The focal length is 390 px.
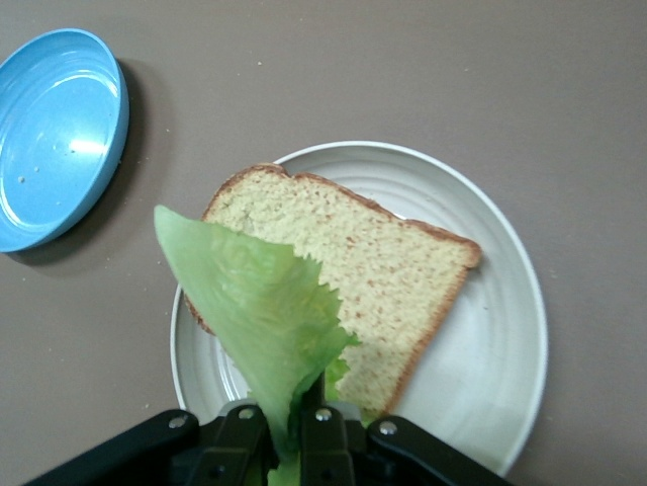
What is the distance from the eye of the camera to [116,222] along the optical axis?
0.305 meters

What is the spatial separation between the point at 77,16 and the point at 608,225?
1.596 feet

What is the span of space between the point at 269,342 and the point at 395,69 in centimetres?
20.0

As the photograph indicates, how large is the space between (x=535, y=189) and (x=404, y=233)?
0.075 metres

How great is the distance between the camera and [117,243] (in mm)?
299

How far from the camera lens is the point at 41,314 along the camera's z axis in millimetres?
310

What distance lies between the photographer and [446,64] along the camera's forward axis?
0.239m

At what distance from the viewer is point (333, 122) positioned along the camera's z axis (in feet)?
0.845

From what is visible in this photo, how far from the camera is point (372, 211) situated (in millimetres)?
201

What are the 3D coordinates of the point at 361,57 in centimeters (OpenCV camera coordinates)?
(2.4, -12.6, 26.1)

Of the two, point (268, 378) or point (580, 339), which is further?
point (580, 339)

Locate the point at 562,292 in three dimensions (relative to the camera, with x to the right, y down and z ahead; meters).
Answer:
(0.116, 0.023, 0.190)

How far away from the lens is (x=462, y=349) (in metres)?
0.193

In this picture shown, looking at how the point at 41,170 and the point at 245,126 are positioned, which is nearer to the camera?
the point at 245,126

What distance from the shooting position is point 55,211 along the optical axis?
323 mm

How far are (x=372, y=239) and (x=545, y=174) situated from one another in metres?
0.099

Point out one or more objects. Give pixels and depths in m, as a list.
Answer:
- lettuce leaf (266, 304): 0.130 m
- bread slice (349, 268): 0.201 m
- blue plate (56, 133): 0.345 m

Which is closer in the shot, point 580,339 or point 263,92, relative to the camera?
point 580,339
